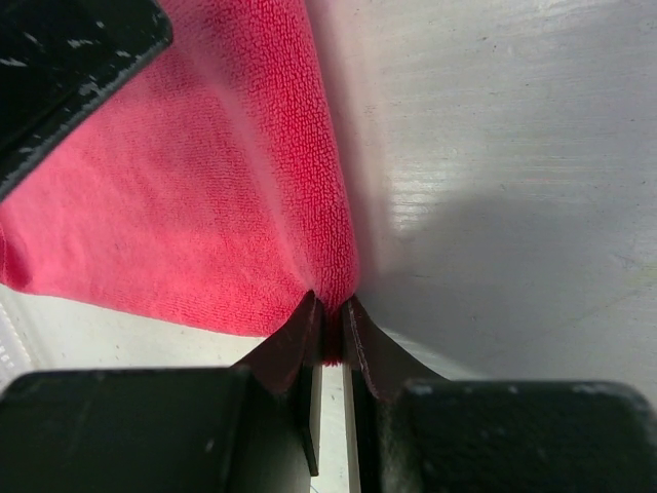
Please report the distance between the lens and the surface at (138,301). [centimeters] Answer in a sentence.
In camera coordinates, the surface at (138,301) has a depth of 21.4 centimetres.

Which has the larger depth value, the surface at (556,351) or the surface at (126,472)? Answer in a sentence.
Comparing the surface at (556,351) with the surface at (126,472), the object at greater depth is the surface at (556,351).

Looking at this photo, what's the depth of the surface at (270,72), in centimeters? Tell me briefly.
The surface at (270,72) sits 11.2 centimetres from the camera.

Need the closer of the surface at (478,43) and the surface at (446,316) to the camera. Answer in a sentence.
Of the surface at (478,43) and the surface at (446,316), nearest the camera position is the surface at (478,43).

